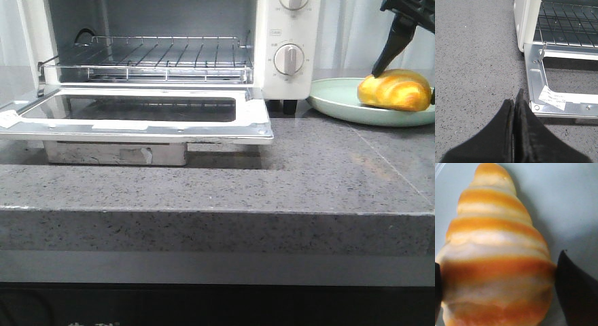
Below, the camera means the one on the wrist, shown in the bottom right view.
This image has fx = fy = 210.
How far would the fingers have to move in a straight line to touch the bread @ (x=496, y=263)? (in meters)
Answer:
roughly 0.012 m
